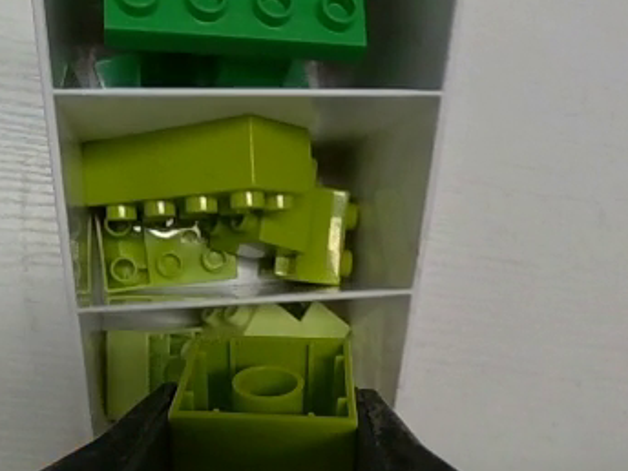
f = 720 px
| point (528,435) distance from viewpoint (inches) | 12.2 |
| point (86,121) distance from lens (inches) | 7.5 |
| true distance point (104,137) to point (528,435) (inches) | 8.6 |
